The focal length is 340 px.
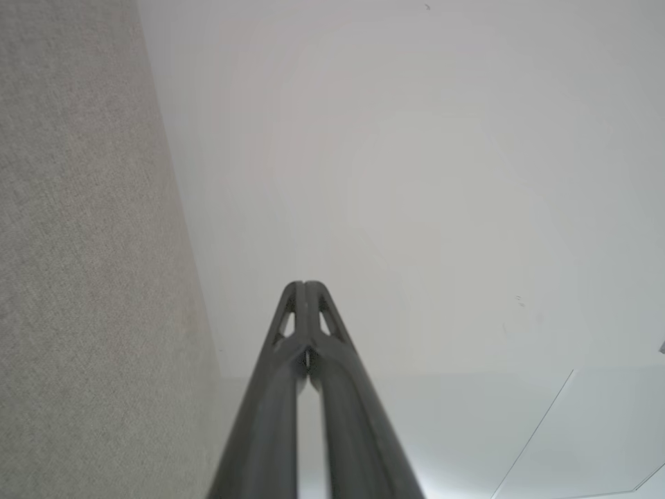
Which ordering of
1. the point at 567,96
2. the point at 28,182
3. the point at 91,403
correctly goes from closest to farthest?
the point at 28,182 < the point at 91,403 < the point at 567,96

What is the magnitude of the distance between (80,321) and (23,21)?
0.17 m

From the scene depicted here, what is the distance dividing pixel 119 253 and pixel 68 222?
58 mm

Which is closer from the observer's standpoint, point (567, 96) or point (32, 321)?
point (32, 321)

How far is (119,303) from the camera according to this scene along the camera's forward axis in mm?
249

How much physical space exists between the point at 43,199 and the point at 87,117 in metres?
0.07

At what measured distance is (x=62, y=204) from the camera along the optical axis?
191 millimetres

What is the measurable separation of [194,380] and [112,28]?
1.242ft

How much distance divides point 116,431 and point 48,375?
0.299 ft

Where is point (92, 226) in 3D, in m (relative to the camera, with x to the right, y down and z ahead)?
(-0.162, -0.015, 0.218)

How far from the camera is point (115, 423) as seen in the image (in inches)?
9.50

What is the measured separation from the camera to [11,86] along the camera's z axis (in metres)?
0.15

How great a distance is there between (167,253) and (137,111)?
139mm

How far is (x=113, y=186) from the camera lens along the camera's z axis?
0.24m

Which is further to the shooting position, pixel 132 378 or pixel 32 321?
pixel 132 378

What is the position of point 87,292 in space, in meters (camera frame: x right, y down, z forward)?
(-0.160, 0.028, 0.211)

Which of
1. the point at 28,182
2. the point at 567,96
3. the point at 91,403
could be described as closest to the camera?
the point at 28,182

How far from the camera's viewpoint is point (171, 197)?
14.40 inches

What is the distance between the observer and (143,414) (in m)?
0.28

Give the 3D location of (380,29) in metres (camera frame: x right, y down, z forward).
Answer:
(0.062, -0.285, 0.436)

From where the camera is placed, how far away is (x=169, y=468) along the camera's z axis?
1.113 feet

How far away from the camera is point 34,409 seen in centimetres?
16.9

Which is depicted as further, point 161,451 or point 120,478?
point 161,451
